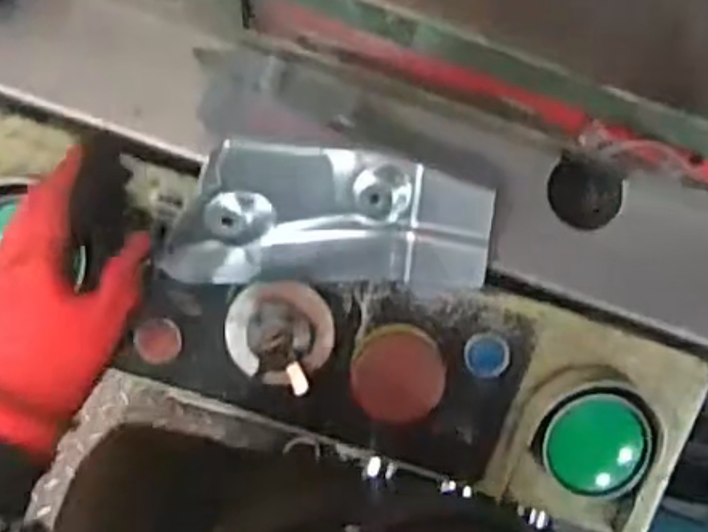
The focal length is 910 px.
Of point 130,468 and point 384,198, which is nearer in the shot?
point 384,198

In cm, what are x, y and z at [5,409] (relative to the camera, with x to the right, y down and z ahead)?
(-16.7, 6.9, 44.4)

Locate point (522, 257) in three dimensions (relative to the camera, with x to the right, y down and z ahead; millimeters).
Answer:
(108, -5, 579)

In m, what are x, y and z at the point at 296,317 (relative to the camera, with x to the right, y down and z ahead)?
(-0.036, 0.032, 0.569)

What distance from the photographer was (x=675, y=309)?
600mm

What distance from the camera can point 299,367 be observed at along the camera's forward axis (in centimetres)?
56.7

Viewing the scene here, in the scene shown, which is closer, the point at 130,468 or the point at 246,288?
the point at 246,288

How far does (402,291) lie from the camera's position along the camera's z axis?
579 mm

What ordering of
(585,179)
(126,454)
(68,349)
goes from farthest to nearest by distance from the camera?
(126,454) > (585,179) > (68,349)

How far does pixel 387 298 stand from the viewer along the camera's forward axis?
1.904ft

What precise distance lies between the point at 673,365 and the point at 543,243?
0.123 meters

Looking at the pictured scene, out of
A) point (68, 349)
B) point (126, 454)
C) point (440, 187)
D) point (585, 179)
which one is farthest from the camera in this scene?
point (126, 454)

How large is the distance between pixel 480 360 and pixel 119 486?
40.1 centimetres

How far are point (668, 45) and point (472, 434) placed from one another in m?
0.275

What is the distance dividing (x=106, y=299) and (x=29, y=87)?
0.202 meters

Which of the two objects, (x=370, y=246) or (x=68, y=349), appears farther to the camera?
(x=370, y=246)

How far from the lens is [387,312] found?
58.4 centimetres

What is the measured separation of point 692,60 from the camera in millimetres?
456

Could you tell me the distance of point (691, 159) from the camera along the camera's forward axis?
0.509m

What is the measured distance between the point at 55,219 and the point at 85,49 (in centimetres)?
16.2

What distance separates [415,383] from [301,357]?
7.4 cm

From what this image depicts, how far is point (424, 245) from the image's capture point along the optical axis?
57.2 centimetres

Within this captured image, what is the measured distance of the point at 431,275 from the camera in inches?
22.72
